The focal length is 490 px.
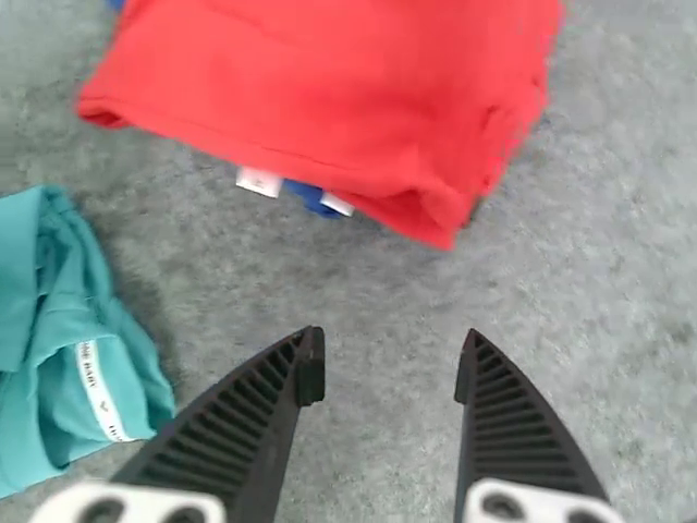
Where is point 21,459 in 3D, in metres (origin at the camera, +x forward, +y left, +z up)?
(0.223, 0.154, -0.090)

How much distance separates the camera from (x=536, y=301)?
26.5cm

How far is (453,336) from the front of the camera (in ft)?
0.856

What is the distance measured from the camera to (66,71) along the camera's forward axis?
0.237 m

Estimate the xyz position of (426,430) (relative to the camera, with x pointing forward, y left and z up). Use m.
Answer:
(0.261, -0.036, -0.090)

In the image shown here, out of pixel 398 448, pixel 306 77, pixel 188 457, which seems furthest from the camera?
pixel 398 448

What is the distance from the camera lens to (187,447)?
0.087m

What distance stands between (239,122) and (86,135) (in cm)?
11.2

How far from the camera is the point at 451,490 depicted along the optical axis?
0.866ft

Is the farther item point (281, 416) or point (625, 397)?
point (625, 397)

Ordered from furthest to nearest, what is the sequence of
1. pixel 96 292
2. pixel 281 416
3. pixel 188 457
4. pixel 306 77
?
pixel 96 292
pixel 306 77
pixel 281 416
pixel 188 457

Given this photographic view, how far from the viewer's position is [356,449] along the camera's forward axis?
25.8cm

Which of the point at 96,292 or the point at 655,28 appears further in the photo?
the point at 655,28

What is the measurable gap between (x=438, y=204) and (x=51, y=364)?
186 millimetres

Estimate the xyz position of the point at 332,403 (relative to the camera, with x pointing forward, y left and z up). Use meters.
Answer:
(0.256, 0.014, -0.074)

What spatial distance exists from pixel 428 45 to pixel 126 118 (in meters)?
0.115

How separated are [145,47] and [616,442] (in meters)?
0.297

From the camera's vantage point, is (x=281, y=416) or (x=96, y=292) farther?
(x=96, y=292)

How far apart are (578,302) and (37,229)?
268mm

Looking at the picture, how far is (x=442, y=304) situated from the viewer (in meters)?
0.260

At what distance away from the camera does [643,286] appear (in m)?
0.270

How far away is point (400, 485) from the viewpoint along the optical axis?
0.261m

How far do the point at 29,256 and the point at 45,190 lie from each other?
3.2 centimetres
